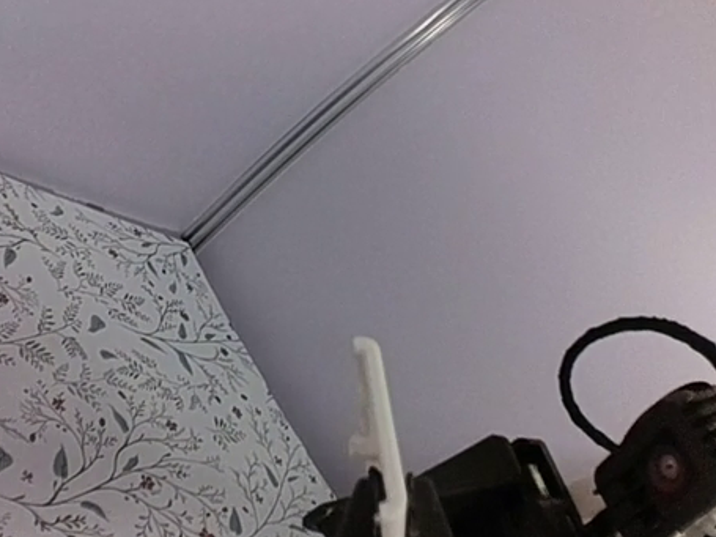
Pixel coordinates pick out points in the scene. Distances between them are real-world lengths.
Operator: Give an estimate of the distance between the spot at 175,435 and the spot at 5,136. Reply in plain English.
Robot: I'd say 0.388 m.
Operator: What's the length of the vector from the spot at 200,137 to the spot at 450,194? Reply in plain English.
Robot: About 0.370 m apart.
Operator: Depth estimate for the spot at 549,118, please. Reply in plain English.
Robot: Roughly 0.722 m from the viewpoint.
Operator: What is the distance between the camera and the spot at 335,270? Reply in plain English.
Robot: About 0.807 m.
